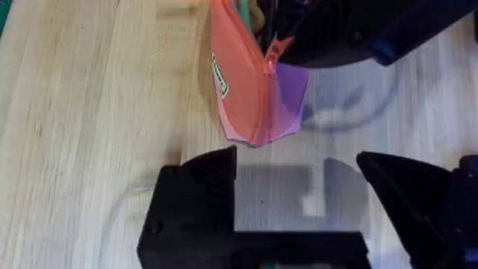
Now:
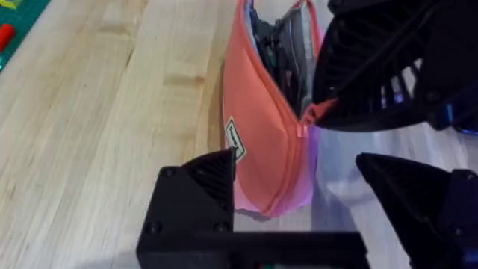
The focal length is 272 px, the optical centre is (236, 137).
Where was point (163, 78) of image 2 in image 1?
[155, 11]
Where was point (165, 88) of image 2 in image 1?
[158, 23]
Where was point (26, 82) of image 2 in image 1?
[30, 28]
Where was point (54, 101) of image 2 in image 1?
[58, 46]
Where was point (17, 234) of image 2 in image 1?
[51, 164]
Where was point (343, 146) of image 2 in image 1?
[342, 70]
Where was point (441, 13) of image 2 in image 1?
out of view
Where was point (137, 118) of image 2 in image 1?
[134, 56]
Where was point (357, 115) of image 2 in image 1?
[314, 47]
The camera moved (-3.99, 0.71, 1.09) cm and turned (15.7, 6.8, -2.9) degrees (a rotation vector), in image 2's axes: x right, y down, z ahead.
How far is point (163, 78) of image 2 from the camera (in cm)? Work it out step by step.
Match in image 1: (155, 11)
Lens distortion: small
Corrected for the turn = (155, 11) rotated by (-15.7, -6.8, 2.9) degrees = (131, 86)
Parallax in x = 131 - 163 = -32 px
Pixels from centre = 131 - 236 = -105 px
Depth = (focal length * move right - pixels from centre * move ahead) / parallax = (272 * (-3.99) - (-105) * 1.09) / (-32) = (-1085.28 - (-114.45)) / (-32) = -970.83 / (-32) = 30.3 cm
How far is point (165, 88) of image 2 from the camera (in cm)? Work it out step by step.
Match in image 1: (158, 23)
Lens distortion: small
Corrected for the turn = (158, 23) rotated by (-15.7, -6.8, 2.9) degrees = (133, 96)
Parallax in x = 133 - 165 = -32 px
Pixels from centre = 133 - 236 = -103 px
Depth = (focal length * move right - pixels from centre * move ahead) / parallax = (272 * (-3.99) - (-103) * 1.09) / (-32) = (-1085.28 - (-112.27)) / (-32) = -973.01 / (-32) = 30.4 cm
